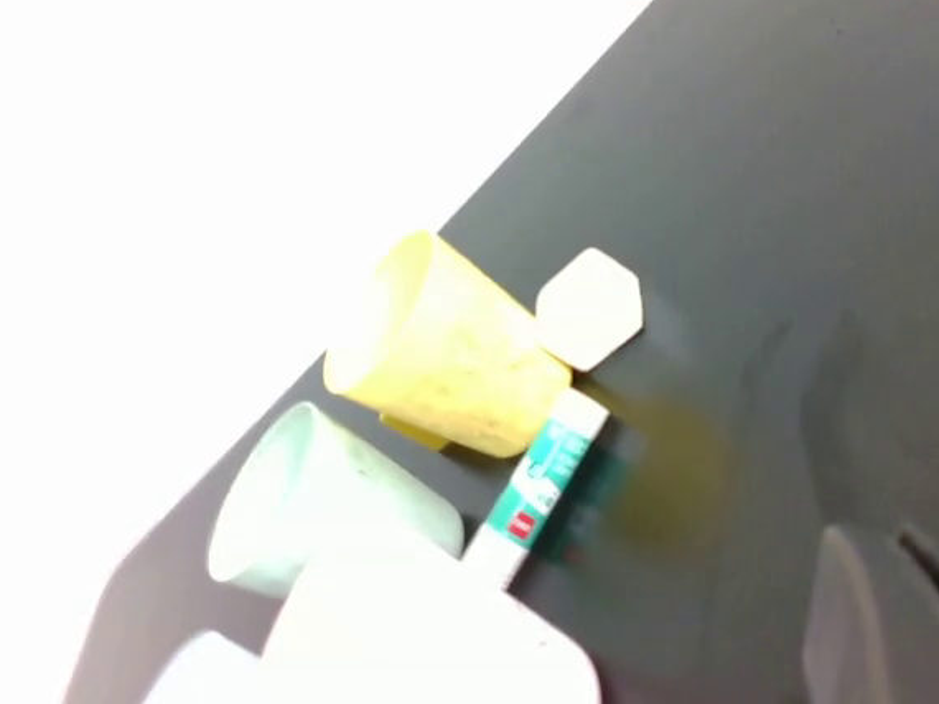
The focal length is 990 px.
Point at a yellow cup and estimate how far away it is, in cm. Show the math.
Position in the image: (437, 350)
Edge pixels: (408, 423), (498, 287)
Apparent span = sqrt((498 - 408)^2 + (423 - 287)^2) = 163 px
True span: about 6.5 cm
Distance = focal length * true span / apparent span = 990 * 6.5 / 163 = 39.5 cm
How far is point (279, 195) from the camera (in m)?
0.64
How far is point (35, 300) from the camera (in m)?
0.69
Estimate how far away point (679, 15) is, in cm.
49.5
